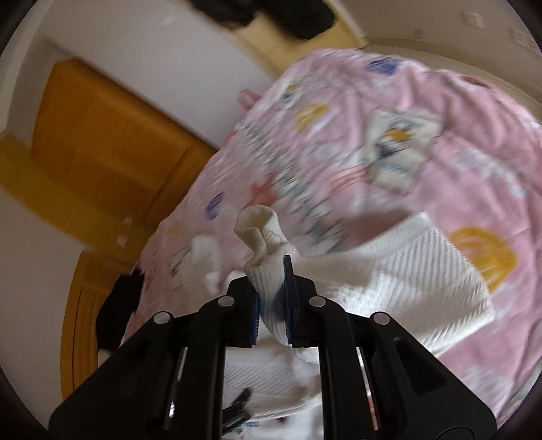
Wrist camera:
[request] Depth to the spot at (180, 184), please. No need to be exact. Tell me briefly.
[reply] 1727mm from the camera.
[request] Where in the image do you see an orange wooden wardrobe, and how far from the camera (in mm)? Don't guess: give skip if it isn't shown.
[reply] (102, 142), 1254mm
